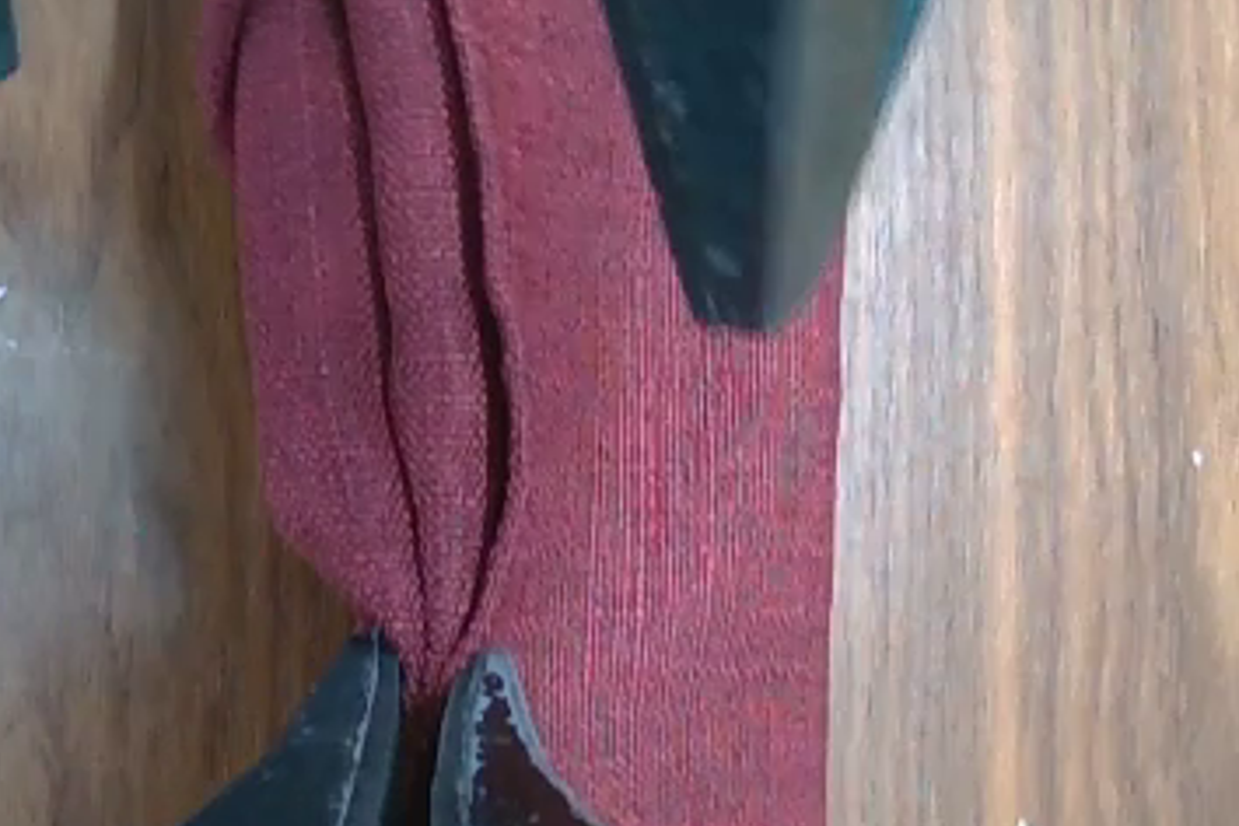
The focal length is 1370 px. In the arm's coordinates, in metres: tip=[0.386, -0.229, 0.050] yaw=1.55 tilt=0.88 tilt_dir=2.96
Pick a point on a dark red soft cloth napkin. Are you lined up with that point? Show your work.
Dark red soft cloth napkin: at (565, 477)
Spot straight below the gripper: (391, 646)
Error right in the picture: about 0.014 m
Error up in the picture: about 0.022 m
Picture right, in the arm's axes = (cos(yaw), sin(yaw)) = (cos(1.55), sin(1.55)) = (0.021, 1.000)
Picture up, in the arm's axes = (-sin(yaw), cos(yaw)) = (-1.000, 0.021)
Move = error right * picture right + error up * picture up = 0.014 * (0.021, 1.000) + 0.022 * (-1.000, 0.021) = (-0.022, 0.014) m
Target = tip + move = (0.386, -0.229) + (-0.022, 0.014) = (0.364, -0.215) m
Distance to move = sqrt((-0.022)^2 + 0.014^2) = 0.026 m
Lined up (within 0.02 m)? 0.026 >= 0.02, so no
